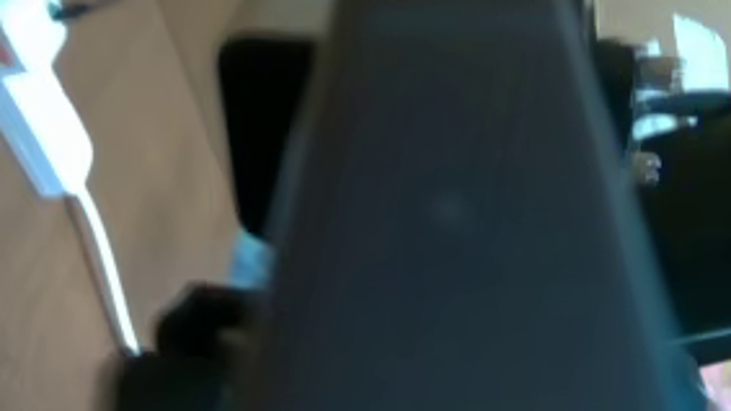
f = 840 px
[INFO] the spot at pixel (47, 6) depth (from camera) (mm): 527
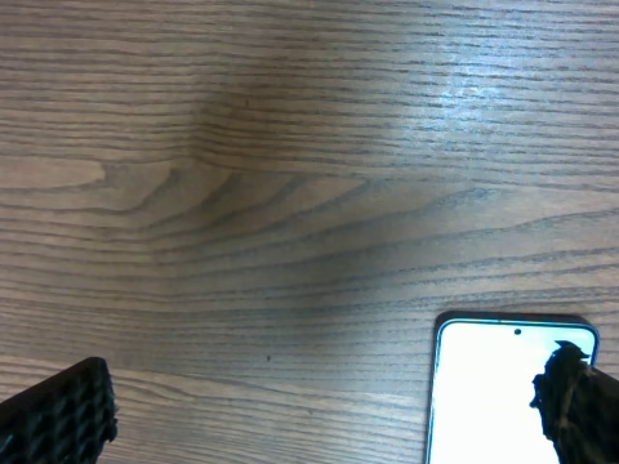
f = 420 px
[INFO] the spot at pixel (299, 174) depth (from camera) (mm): 202
